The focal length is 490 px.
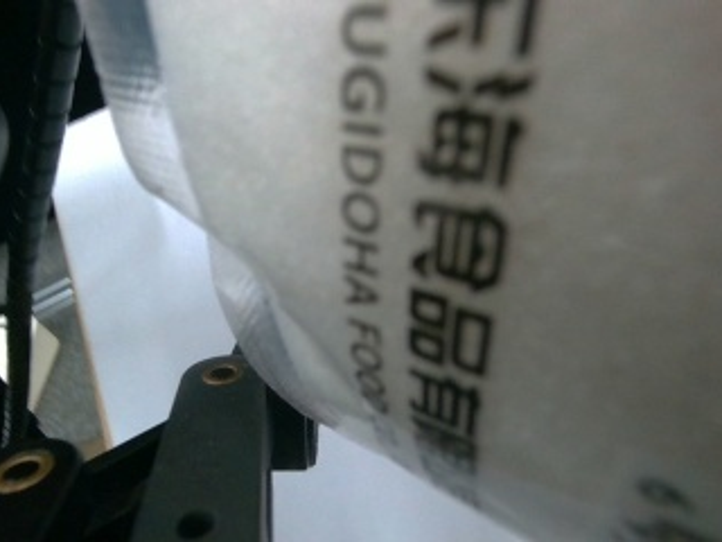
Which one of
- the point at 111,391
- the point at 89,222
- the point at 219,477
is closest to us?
the point at 219,477

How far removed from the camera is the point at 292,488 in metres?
0.173

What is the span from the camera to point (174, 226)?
0.875 ft

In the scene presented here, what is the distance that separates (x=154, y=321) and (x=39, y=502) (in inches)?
7.02

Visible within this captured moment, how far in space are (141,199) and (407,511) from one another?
0.227 metres

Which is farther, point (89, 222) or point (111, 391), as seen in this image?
point (89, 222)

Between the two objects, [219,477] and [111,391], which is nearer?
[219,477]

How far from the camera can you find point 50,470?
67 mm

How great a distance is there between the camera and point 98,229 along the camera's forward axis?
27.8 centimetres

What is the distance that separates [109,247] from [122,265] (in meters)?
0.019

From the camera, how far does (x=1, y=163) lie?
213mm

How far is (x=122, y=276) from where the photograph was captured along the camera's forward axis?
25.2 centimetres

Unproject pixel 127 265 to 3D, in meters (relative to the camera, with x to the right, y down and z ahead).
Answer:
(-0.123, -0.003, 0.257)

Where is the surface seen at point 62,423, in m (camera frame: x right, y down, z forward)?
(-0.667, 0.340, 1.075)

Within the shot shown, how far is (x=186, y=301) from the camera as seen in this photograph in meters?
0.234

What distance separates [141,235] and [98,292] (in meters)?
0.038

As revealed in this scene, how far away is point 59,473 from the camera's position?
67 mm
